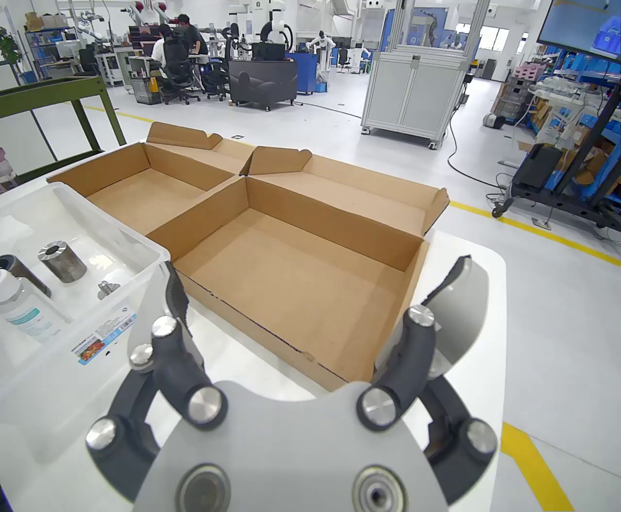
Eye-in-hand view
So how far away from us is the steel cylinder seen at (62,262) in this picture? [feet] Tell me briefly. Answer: The steel cylinder seen at (62,262) has a depth from the camera of 1.0 feet.
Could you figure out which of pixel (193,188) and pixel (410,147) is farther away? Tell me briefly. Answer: Of pixel (193,188) and pixel (410,147), the camera is farther from pixel (410,147).
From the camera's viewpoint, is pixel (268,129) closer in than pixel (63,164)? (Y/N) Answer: N
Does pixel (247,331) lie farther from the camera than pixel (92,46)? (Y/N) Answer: N
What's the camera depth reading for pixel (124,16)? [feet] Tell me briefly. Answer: Pixel (124,16) lies at roughly 14.0 feet from the camera.
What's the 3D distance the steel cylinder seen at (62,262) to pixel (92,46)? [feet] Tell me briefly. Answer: Measured in 3D, the distance from the steel cylinder seen at (62,262) to pixel (92,46) is 20.5 feet.
